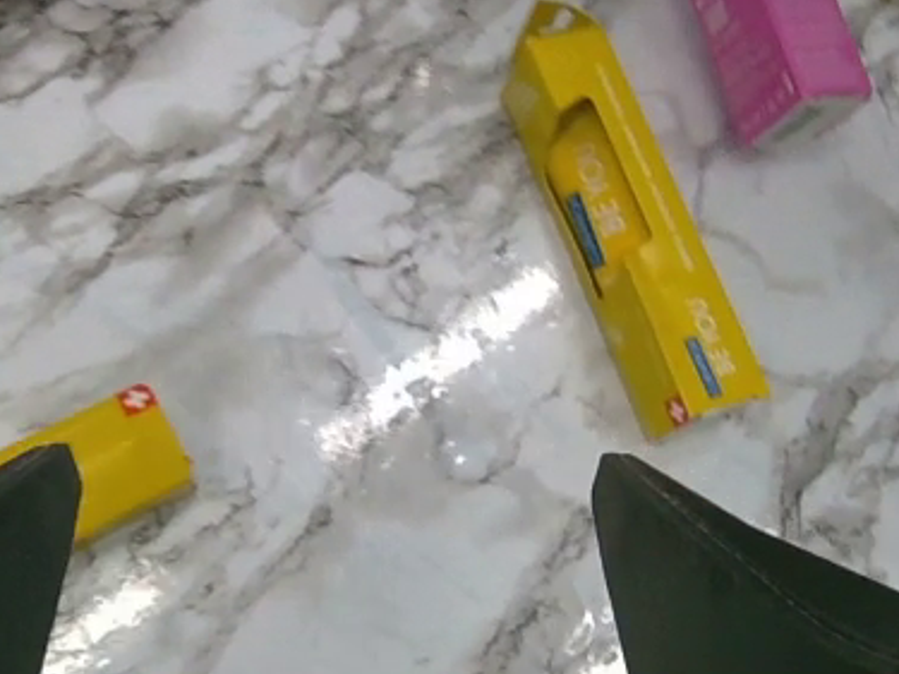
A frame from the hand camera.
> how far till the fingertips are even with the pink carton at (789, 70)
[centimeters]
22.4
> What's the lateral misalignment of the pink carton at (789, 70) relative to the jaws? [centimeters]
right 16.4
> L/R offset to the yellow carton at (653, 286) from the tips? [centimeters]
right 10.7
> What is the projected distance from the fingertips to the yellow carton at (653, 286) along the approach direction? [centimeters]
15.1
